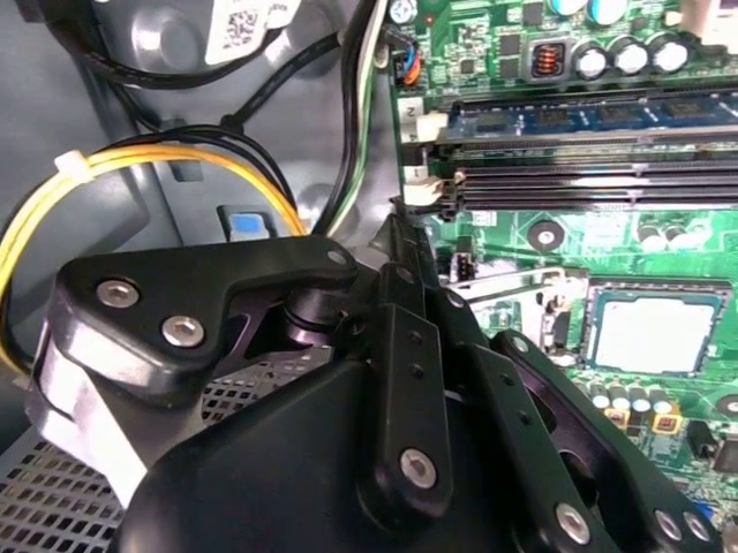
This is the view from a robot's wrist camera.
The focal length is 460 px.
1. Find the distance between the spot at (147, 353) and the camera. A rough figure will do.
~6cm.
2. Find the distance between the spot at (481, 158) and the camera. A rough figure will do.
~15cm.
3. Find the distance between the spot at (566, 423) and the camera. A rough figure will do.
~10cm.
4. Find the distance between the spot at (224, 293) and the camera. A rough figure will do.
~8cm.
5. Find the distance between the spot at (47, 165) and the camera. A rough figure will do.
~15cm.
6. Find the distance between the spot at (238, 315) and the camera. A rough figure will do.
~9cm.
